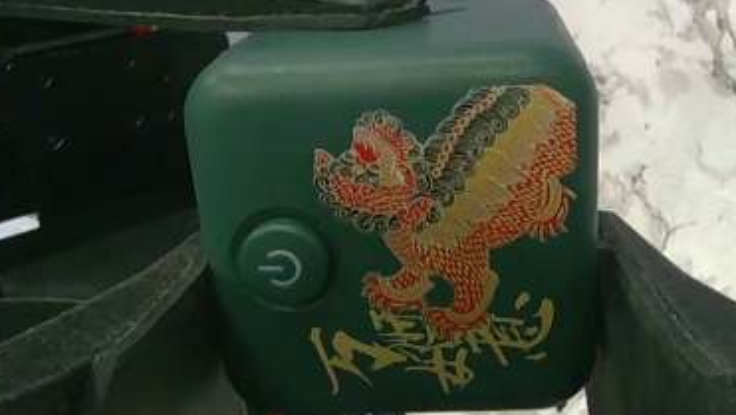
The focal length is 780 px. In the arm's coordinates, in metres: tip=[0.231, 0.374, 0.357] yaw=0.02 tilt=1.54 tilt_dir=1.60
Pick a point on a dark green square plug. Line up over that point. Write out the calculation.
Dark green square plug: pixel (395, 179)
Spot straight below the gripper: (429, 228)
Error right in the picture ≈ 0.016 m (measured in the arm's xy plane; from this camera angle, the point appears left of the landing spot)
Error up in the picture ≈ -0.017 m (measured in the arm's xy plane; from this camera angle, the point appears above the landing spot)
Picture right, in the arm's axes = (cos(yaw), sin(yaw)) = (cos(0.02), sin(0.02)) = (1.000, 0.020)
Picture up, in the arm's axes = (-sin(yaw), cos(yaw)) = (-0.020, 1.000)
Move = error right × picture right + error up × picture up = 0.016 × (1.000, 0.020) + (-0.017) × (-0.020, 1.000) = (0.016, -0.017) m
New position = tip + move = (0.231, 0.374) + (0.016, -0.017) = (0.247, 0.357) m
Length of the move = √(0.016² + (-0.017)²) = 0.023 m
Already lined up (within 0.02 m)? 0.023 ≥ 0.02, so no
